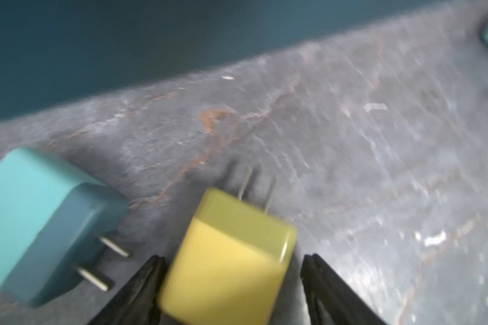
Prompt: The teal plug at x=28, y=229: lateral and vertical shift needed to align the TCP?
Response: Left by 0.07 m, up by 0.03 m.

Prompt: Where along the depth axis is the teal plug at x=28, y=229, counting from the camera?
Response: 0.08 m.

